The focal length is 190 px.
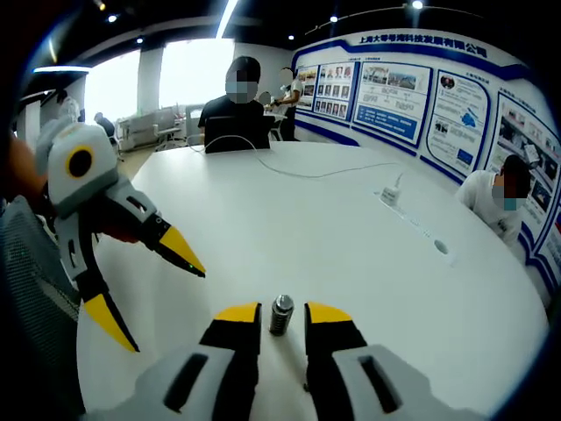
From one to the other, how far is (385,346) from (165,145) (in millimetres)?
4209

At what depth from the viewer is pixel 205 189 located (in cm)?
34.7

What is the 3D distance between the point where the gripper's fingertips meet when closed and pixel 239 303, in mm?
69

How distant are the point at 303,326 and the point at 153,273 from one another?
0.180 metres

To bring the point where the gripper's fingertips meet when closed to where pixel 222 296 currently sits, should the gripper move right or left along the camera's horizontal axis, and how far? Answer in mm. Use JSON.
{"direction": "left", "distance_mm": 67}

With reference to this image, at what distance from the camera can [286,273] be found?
207mm

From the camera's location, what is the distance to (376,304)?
0.177 m

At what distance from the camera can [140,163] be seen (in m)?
2.417

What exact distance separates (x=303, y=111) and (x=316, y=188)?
13.481ft

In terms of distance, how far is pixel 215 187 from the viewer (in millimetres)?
356

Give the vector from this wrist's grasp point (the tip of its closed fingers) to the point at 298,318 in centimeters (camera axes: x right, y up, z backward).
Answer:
(1.0, -3.9, -3.5)

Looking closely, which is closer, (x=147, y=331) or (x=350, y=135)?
(x=147, y=331)

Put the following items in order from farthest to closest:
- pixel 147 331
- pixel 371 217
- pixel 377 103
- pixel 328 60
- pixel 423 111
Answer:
pixel 328 60 → pixel 377 103 → pixel 423 111 → pixel 371 217 → pixel 147 331

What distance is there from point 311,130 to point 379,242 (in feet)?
12.836

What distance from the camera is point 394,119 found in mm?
1813

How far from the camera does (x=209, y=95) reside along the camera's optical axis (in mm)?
3325

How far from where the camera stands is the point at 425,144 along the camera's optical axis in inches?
60.19

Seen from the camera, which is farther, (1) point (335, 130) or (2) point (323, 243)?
(1) point (335, 130)

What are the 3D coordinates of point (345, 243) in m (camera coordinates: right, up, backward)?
(0.092, -0.041, -0.262)

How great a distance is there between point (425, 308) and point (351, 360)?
8.50 inches

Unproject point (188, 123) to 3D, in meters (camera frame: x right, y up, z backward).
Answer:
(-0.714, 0.698, -1.132)

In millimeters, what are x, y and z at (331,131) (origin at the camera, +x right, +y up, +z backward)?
(884, 1561, -3071)

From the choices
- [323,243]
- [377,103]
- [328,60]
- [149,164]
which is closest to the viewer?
[323,243]

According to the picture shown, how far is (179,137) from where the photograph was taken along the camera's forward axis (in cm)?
334.6

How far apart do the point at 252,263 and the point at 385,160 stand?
0.862 m

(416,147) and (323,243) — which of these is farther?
(416,147)

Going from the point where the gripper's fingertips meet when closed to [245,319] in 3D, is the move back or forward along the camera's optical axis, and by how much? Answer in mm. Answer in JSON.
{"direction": "back", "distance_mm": 48}
